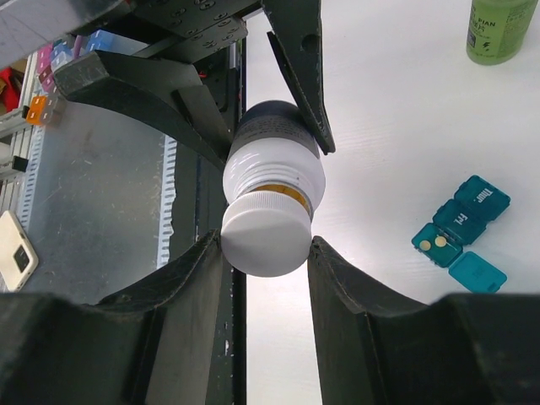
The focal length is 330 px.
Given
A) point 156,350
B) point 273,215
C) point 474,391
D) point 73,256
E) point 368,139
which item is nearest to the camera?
point 474,391

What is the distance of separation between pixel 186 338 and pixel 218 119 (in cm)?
13.9

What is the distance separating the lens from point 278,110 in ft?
0.594

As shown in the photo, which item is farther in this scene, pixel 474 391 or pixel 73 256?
pixel 73 256

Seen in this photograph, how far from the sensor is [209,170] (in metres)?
0.466

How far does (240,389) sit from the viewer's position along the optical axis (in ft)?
1.246

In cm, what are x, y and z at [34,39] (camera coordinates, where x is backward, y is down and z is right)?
(-6.6, -3.3, -4.8)

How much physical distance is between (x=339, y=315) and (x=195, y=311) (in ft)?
0.139

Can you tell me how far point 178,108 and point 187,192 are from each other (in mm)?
330

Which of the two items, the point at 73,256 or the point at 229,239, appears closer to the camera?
the point at 229,239

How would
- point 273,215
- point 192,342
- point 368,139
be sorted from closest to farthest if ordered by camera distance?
point 192,342 < point 273,215 < point 368,139

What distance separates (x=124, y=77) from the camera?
0.121 metres

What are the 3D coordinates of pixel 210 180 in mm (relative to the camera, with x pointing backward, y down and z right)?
(-461, -29, -84)

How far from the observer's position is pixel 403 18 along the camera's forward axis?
393mm

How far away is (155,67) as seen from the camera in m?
0.148

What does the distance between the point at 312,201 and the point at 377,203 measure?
0.738 feet

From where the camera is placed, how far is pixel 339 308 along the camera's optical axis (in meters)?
0.081

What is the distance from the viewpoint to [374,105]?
0.385 m

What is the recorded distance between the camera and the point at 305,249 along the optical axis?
0.140 meters

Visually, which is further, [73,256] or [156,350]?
[73,256]

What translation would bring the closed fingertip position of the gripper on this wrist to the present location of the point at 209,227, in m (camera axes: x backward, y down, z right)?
(-0.296, 0.016, -0.080)

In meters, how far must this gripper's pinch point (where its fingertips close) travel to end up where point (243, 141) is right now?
0.050

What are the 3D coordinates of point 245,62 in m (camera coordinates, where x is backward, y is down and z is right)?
(-0.488, -0.207, -0.037)

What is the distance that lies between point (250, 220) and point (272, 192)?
0.014 metres

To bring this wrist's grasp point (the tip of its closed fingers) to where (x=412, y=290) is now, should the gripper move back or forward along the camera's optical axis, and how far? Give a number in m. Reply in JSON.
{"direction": "forward", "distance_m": 0.175}

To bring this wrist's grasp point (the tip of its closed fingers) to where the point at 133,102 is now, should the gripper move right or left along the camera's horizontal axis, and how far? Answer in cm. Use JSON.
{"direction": "left", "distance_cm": 5.5}

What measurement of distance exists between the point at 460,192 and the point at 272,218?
0.817 feet
